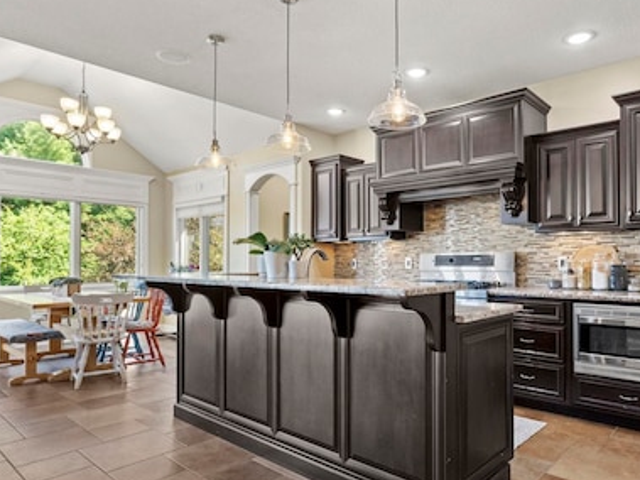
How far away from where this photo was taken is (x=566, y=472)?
2.48m

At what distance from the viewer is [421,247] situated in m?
5.24

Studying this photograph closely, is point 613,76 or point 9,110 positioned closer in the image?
point 613,76

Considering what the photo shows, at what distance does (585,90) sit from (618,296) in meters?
1.97

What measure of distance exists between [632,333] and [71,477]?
3614mm

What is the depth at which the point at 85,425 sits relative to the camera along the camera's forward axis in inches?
145

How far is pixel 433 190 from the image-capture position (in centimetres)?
469

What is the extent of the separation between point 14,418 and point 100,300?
128 centimetres

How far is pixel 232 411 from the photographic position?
3.25 meters

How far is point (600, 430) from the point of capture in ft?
10.2

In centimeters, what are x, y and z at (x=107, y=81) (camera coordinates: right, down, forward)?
(-294, -222, 722)

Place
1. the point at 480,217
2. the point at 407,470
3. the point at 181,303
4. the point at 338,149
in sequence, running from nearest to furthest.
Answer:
the point at 407,470 → the point at 181,303 → the point at 480,217 → the point at 338,149

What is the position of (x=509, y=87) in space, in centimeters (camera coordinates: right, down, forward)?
(187, -149, 448)

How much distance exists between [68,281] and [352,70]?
4.12 m

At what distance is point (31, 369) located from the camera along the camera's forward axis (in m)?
5.09

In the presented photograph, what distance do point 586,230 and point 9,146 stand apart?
7586 mm

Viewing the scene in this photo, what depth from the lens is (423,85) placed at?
4526 mm

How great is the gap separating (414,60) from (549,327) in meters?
2.44

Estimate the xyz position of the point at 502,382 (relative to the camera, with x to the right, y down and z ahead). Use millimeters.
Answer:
(961, 748, 2357)

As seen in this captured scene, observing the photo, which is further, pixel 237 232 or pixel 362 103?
pixel 237 232

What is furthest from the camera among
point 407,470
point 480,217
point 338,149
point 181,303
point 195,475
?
point 338,149

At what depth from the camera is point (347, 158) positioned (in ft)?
19.2
